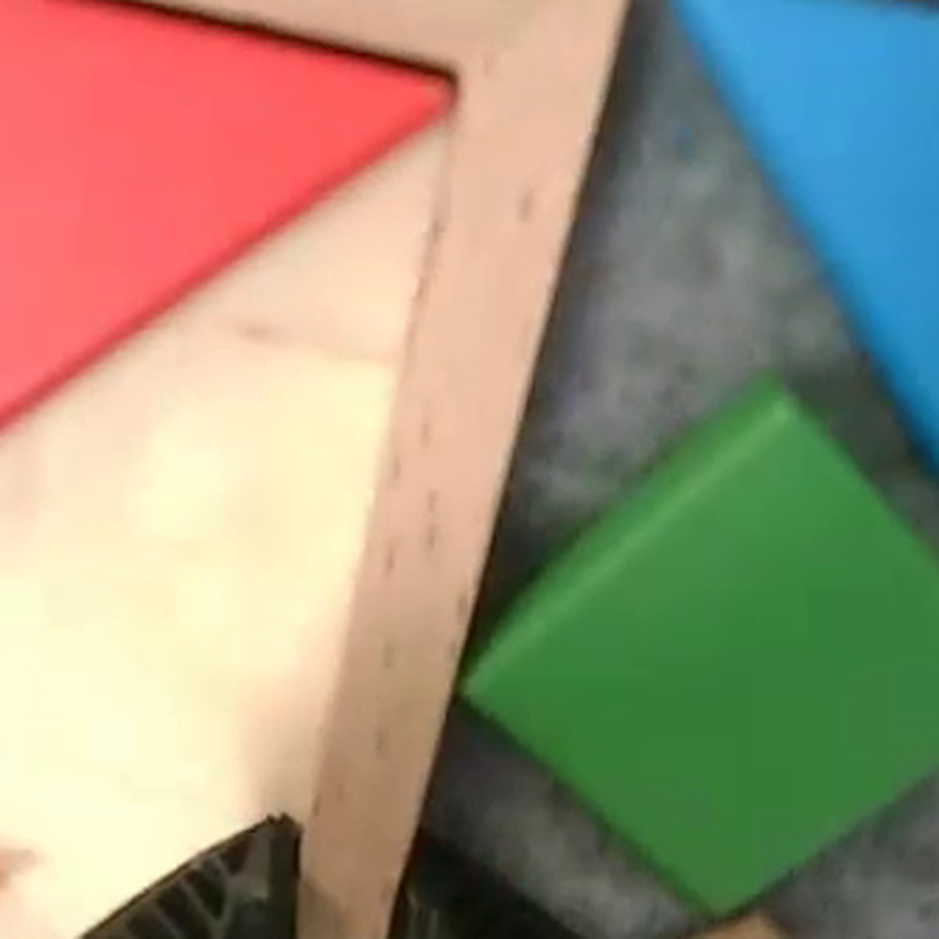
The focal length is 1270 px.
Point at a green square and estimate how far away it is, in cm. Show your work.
Position in the image: (746, 657)
Edges: (591, 806), (904, 525)
Size in pixels = √((904 − 591)² + (806 − 525)²) = 421 px
Real size ≈ 3.4 cm
Distance from the camera = focal length × real size / size in pixels = 1270 × 3.4 / 421 = 10.3 cm
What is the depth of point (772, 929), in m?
0.12
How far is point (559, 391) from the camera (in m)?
0.10
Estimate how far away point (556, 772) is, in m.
0.11
